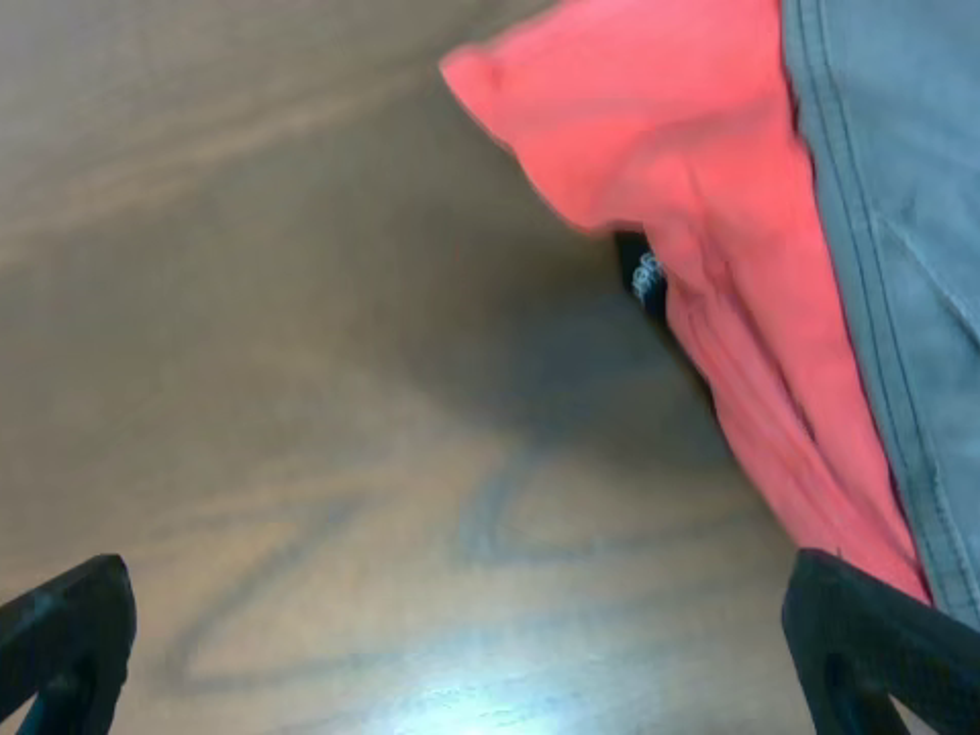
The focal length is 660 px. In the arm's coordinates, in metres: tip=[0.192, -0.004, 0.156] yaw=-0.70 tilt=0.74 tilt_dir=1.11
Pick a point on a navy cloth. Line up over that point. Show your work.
Navy cloth: at (956, 90)
Going straight down, the gripper lands at: (545, 579)
Error right in the image ≈ 0.156 m
Error up in the image ≈ 0.172 m
Image right, in the arm's axes = (cos(yaw), sin(yaw)) = (cos(-0.70), sin(-0.70)) = (0.765, -0.644)
Image up, in the arm's axes = (-sin(yaw), cos(yaw)) = (0.644, 0.765)
Move = error right · image right + error up · image up = 0.156 · (0.765, -0.644) + 0.172 · (0.644, 0.765) = (0.230, 0.031) m
New position = tip + move = (0.192, -0.004) + (0.230, 0.031) = (0.422, 0.027) m
Distance to move = √(0.230² + 0.031²) = 0.232 m
Lined up to begin with (within 0.02 m)? 0.232 ≥ 0.02, so no
